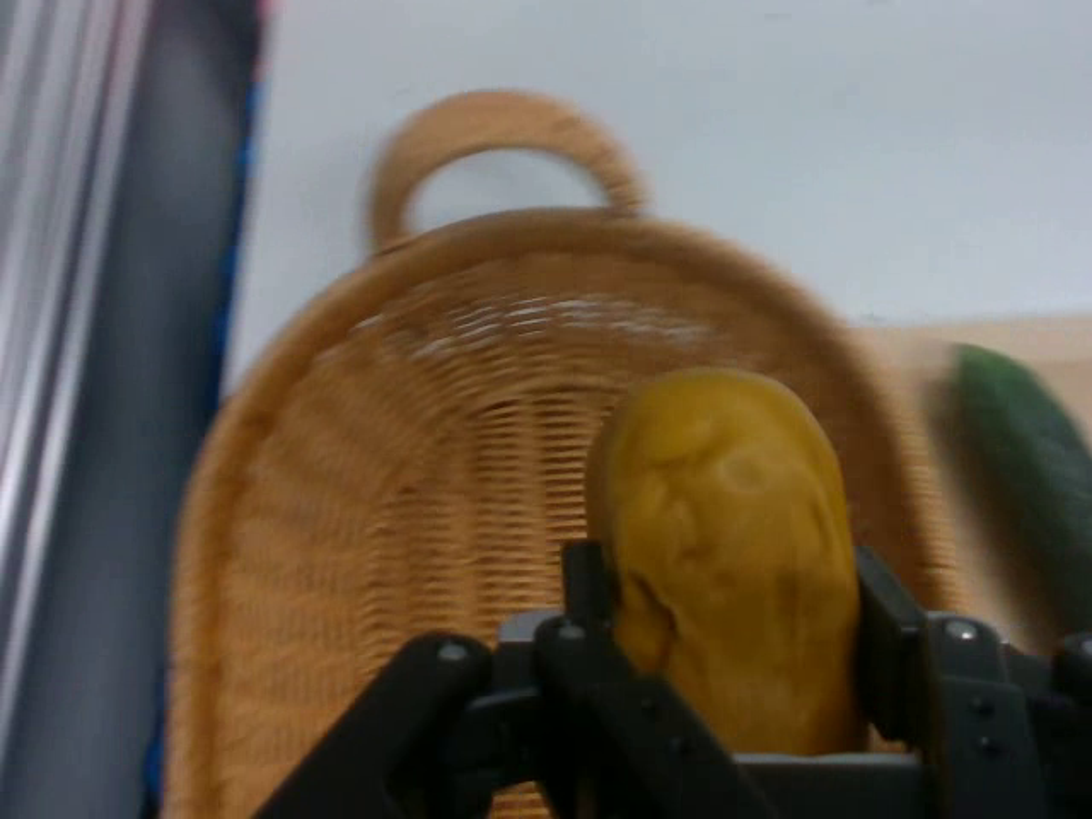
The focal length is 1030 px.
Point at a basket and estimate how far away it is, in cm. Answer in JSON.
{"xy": [388, 487], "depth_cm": 43.8}
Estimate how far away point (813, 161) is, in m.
0.480
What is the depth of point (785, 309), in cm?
39.8
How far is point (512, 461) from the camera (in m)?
0.438
